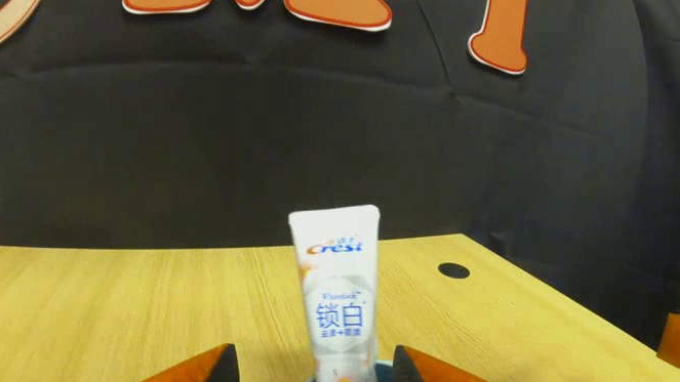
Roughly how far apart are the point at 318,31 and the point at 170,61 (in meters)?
0.226

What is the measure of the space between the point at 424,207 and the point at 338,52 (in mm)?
399

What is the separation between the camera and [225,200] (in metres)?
0.523

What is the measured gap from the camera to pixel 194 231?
20.55 inches

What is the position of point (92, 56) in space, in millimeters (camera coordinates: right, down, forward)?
(-348, -230, 335)

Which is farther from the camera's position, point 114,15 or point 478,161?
point 478,161

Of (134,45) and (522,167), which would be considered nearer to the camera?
(134,45)

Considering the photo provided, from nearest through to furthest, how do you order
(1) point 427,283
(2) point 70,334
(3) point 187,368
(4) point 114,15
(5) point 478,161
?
(3) point 187,368, (2) point 70,334, (4) point 114,15, (1) point 427,283, (5) point 478,161

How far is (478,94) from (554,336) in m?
0.515

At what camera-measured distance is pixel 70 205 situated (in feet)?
1.327

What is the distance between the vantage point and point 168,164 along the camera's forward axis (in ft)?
1.504

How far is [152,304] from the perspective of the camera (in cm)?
35.0

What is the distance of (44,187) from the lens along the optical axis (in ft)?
1.220

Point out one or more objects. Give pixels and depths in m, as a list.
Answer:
- white toothpaste tube (338, 306): 0.121 m
- wooden table (92, 316): 0.291 m

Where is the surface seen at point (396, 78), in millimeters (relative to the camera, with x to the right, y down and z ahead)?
(99, -221, 532)

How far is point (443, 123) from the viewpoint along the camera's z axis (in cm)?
60.6

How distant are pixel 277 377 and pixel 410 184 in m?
0.482

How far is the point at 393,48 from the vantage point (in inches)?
19.83
